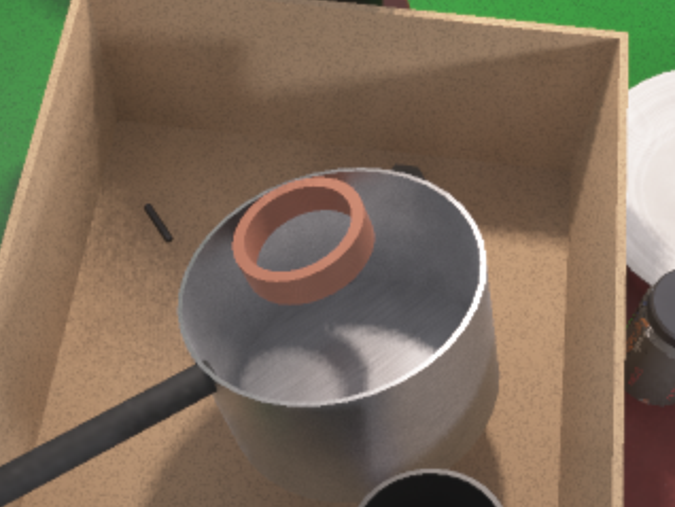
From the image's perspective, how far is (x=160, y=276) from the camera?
93.3cm

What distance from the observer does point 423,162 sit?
1.00 m

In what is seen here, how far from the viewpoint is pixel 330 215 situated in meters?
0.84

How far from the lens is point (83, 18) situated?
0.87 m

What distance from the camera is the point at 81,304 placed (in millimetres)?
918

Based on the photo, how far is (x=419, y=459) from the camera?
0.74 meters

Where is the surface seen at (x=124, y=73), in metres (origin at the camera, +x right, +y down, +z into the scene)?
(-0.172, -0.145, 0.951)

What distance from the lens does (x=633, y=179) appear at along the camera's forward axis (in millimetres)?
988

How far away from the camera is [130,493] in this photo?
0.84 metres

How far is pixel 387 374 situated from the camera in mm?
822
